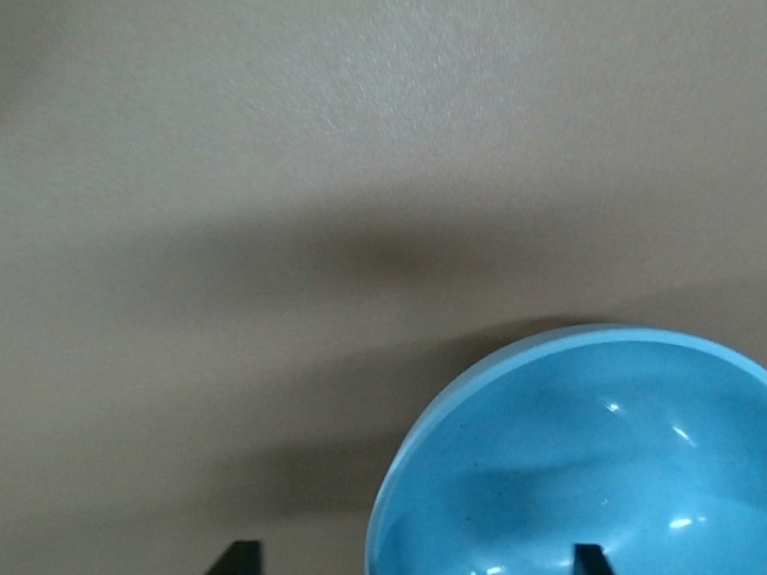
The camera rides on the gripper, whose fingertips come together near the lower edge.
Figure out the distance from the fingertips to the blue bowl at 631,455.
8.1 cm.
